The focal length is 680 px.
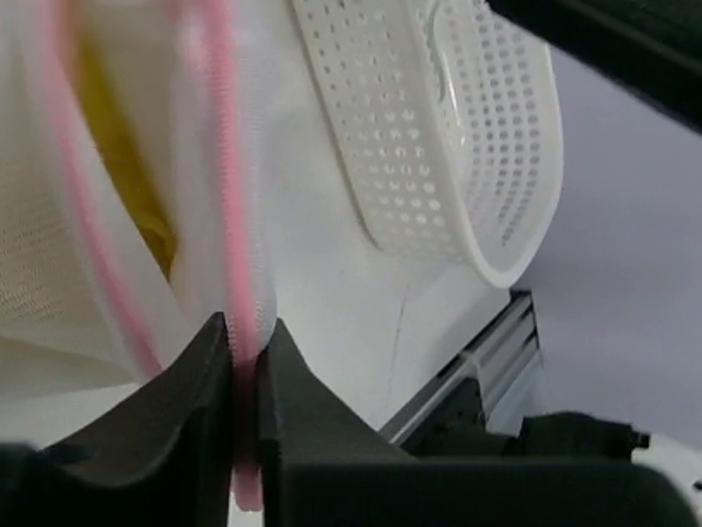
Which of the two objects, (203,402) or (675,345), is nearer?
(203,402)

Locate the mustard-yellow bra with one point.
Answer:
(119,148)

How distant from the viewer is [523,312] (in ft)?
2.481

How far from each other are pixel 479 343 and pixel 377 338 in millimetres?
191

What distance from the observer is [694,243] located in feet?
2.207

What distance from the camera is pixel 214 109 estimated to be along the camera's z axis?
13.1 centimetres

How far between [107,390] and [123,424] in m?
0.217

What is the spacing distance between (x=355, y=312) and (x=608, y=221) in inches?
14.16

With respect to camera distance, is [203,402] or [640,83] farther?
[640,83]

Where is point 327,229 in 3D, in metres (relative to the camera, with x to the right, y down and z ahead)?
(-0.016, -0.022, 0.436)

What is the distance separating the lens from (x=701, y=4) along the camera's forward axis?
0.128 meters

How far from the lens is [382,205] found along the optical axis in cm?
44.2

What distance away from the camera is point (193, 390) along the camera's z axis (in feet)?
0.319

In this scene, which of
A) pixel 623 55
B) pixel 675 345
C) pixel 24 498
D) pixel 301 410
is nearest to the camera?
pixel 24 498

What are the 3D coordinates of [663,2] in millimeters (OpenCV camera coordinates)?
(57, -48, 128)

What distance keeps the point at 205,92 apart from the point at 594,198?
0.636m

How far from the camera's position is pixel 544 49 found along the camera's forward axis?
56.0 centimetres

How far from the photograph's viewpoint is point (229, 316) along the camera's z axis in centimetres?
12.4
